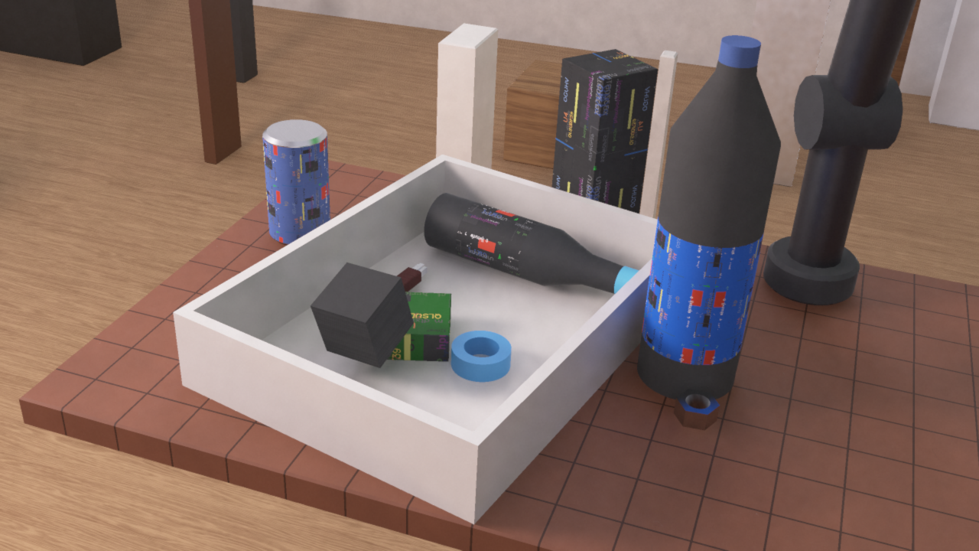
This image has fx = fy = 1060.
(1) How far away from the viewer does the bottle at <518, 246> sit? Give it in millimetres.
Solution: 1061 millimetres.
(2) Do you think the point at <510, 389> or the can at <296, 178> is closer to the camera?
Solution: The point at <510, 389>.
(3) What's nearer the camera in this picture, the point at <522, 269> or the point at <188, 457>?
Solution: The point at <188, 457>.
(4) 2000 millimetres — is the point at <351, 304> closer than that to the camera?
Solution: Yep.
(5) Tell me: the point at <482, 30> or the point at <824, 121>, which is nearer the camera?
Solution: The point at <824, 121>.
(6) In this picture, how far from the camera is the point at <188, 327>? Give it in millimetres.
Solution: 881 millimetres.
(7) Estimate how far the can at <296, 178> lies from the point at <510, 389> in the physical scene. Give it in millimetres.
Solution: 336 millimetres.
